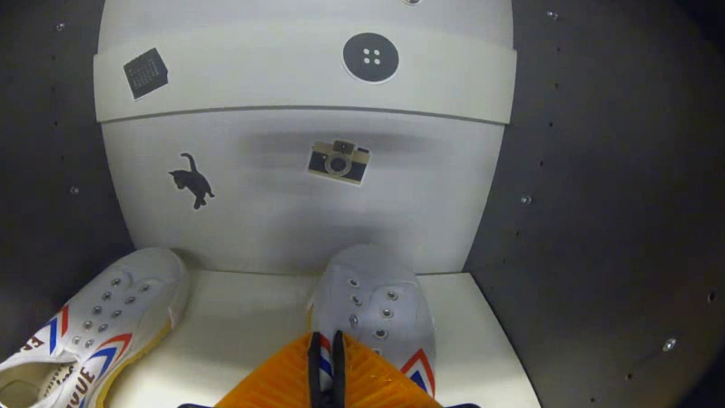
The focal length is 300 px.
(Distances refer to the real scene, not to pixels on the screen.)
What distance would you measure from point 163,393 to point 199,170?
192 millimetres

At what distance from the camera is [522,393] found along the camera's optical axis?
0.14 m

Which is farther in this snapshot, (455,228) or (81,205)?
(455,228)

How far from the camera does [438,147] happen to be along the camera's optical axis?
0.22 m

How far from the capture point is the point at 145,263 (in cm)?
19.6

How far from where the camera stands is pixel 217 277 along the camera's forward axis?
234 millimetres

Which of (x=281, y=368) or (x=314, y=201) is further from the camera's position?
(x=314, y=201)

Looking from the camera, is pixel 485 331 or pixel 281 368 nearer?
pixel 281 368

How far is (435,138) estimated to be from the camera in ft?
0.72

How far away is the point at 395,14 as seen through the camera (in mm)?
171

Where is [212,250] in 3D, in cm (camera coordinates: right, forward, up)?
(-13.7, 24.6, -4.8)

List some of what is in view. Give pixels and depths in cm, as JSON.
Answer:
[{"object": "back panel", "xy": [289, 216], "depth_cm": 23.7}, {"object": "white shelf", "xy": [235, 325], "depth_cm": 18.8}, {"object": "button sticker", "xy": [370, 57], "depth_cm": 18.5}, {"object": "cat sticker", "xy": [192, 180], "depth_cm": 21.2}, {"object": "dark square sticker", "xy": [145, 72], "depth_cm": 16.2}]

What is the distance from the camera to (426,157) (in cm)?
22.5

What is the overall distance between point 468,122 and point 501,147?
40 millimetres

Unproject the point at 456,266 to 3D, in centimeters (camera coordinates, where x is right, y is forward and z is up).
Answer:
(9.6, 28.3, -7.0)

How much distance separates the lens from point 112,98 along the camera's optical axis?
0.538ft

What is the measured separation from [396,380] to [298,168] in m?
0.18

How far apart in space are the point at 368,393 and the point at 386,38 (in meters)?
0.23
